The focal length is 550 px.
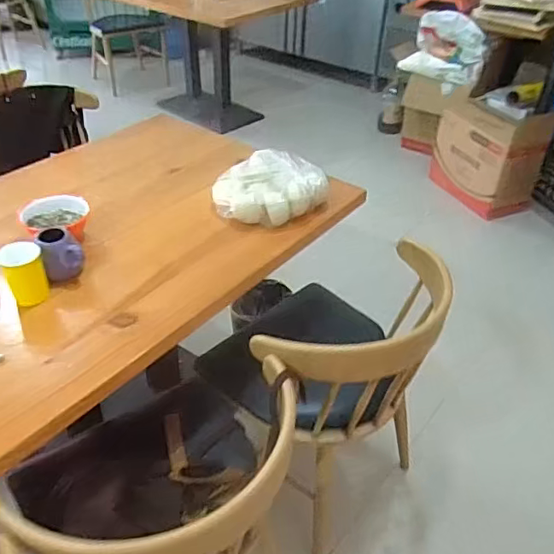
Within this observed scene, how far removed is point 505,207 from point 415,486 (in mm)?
1631

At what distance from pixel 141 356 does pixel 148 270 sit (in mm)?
232

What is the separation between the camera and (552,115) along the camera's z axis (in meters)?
2.53

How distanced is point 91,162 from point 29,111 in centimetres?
73.2

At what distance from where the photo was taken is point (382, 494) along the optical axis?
5.179 feet

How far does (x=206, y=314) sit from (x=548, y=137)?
209.9 centimetres

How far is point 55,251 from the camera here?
109.0 cm

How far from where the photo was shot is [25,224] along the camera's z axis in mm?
1228

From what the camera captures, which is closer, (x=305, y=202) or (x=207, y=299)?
(x=207, y=299)

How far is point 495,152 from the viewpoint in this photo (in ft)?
8.54

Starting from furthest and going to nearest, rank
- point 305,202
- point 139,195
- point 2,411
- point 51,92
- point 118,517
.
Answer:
point 51,92, point 139,195, point 305,202, point 118,517, point 2,411

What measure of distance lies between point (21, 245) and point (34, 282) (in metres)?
0.07

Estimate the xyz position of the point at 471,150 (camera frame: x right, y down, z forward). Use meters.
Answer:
(0.949, -0.615, 2.746)

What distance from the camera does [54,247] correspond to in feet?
3.57

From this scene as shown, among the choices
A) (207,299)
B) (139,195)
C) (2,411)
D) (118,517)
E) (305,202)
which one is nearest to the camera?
(2,411)

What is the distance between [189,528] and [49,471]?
0.41 m

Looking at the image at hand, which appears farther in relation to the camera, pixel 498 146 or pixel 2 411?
pixel 498 146

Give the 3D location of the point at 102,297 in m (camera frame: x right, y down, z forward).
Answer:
(-0.356, 0.042, 1.115)

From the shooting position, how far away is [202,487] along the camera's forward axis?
1074 mm

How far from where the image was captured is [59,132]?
2.10 metres

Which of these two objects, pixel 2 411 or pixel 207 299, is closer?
pixel 2 411

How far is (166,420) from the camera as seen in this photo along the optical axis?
1229 millimetres

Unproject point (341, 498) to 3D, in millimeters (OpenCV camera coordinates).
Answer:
(181, 626, 1548)
